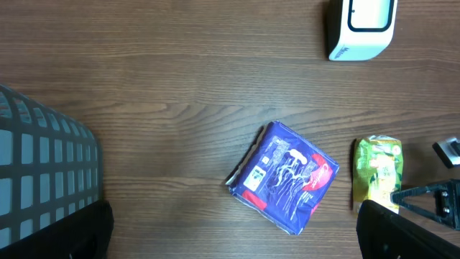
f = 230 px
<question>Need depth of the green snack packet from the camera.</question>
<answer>37.4 centimeters</answer>
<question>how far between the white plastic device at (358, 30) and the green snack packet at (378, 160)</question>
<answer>21.0 centimeters</answer>
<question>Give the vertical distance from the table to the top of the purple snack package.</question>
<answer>6.3 centimeters</answer>
